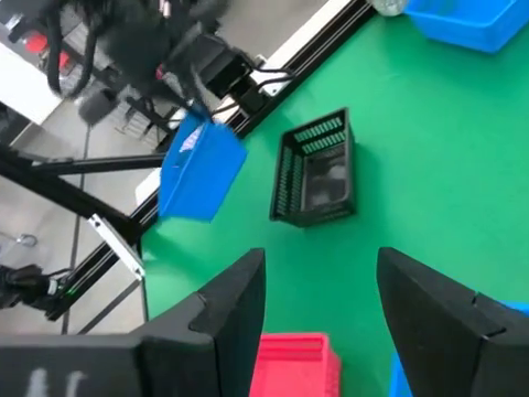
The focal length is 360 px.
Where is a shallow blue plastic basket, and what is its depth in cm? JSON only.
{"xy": [205, 156], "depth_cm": 38.0}
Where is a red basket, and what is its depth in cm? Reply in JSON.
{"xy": [299, 365], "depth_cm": 38.4}
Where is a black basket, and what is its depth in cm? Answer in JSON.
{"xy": [313, 189], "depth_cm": 51.3}
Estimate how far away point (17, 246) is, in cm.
368.9
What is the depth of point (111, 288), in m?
2.450
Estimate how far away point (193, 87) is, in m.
0.370
